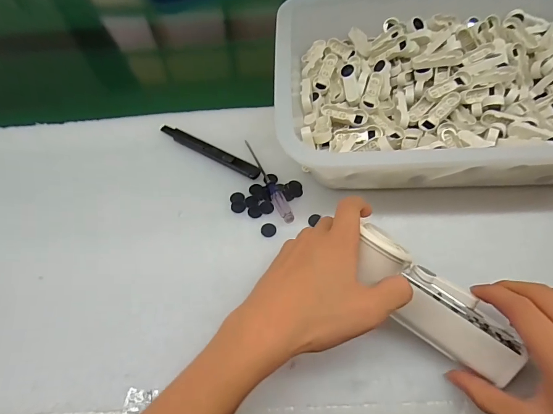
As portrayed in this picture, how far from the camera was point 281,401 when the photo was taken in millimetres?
265

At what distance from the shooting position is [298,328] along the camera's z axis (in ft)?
0.70

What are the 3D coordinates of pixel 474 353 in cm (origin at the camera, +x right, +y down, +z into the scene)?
(14.3, 10.6, 25.6)

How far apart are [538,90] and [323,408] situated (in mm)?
401

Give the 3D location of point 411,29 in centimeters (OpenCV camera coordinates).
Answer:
(15.5, -20.5, 40.8)

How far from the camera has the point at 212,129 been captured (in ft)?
1.36

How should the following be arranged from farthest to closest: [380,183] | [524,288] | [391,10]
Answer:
1. [391,10]
2. [380,183]
3. [524,288]

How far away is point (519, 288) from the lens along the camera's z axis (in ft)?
0.81

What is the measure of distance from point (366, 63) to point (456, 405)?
351mm

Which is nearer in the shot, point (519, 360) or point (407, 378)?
point (519, 360)

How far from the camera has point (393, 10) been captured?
0.47m

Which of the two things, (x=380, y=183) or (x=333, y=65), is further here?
(x=333, y=65)

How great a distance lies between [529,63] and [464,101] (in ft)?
0.35

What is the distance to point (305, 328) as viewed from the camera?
21.5 cm

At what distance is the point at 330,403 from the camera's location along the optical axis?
266mm

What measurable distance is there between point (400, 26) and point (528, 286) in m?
0.31

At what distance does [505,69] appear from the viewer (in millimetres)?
375

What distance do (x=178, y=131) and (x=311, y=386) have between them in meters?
0.31

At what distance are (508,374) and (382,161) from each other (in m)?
0.19

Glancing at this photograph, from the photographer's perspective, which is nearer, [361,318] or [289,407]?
[361,318]

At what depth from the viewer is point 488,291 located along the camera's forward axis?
0.839 feet

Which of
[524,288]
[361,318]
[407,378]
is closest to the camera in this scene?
[361,318]

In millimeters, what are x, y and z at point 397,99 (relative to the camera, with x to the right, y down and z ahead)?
(130, -116, 383)
